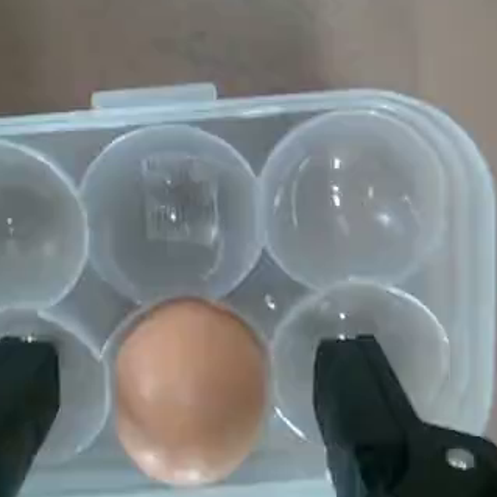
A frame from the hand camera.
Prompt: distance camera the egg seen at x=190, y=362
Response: Estimated at 15.1 centimeters.

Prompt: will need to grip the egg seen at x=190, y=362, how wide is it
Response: About 3.9 centimeters.

